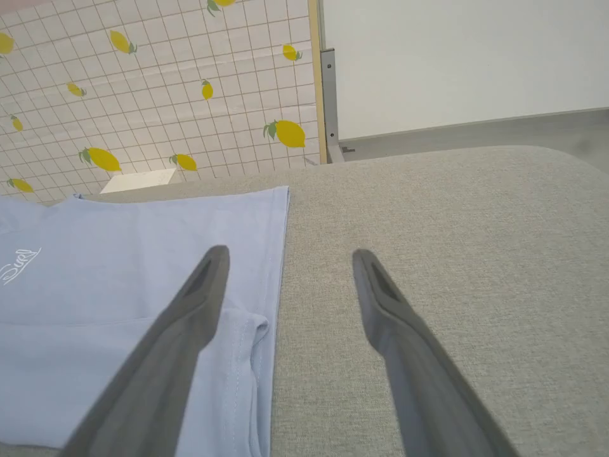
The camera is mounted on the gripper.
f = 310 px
Q: What's the camera's distance to the point at column 80, row 261, in cm?
A: roughly 31.9 cm
Q: From the camera, how far is the point at column 114, row 265, in cm?
A: roughly 30.9 cm
Q: If you measured straight from the point at column 289, row 346 to the point at column 114, row 265 with a ruler, what would you get, in cm?
A: roughly 20.8 cm
Q: what is distance of the point at column 581, row 120 to the camera
In cm, please.
A: roughly 105.1 cm
Q: As seen in the photo, which lies farther from the camera: the point at column 288, row 371 or the point at column 93, row 212?
A: the point at column 93, row 212
Q: Which of the two, the point at column 289, row 346 or the point at column 49, row 106, is further from the camera?
A: the point at column 49, row 106
